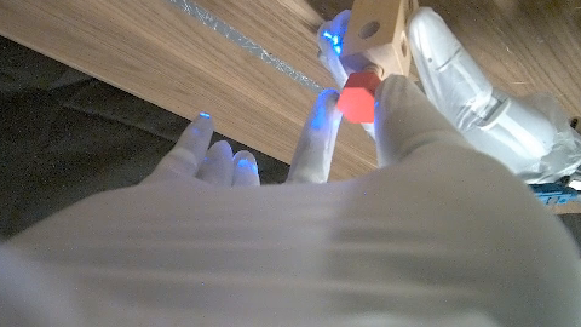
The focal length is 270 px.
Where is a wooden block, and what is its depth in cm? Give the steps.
Position in the image: (385, 6)
Edge pixels: (351, 16), (407, 22)
Size in pixels = √((407 - 351)² + (22 - 16)²) = 56 px
True size ≈ 3.5 cm
Depth = focal length · true size / size in pixels = 270 · 3.5 / 56 = 16.9 cm
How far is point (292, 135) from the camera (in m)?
0.531
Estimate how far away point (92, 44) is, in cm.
38.5
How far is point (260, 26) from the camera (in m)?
0.306
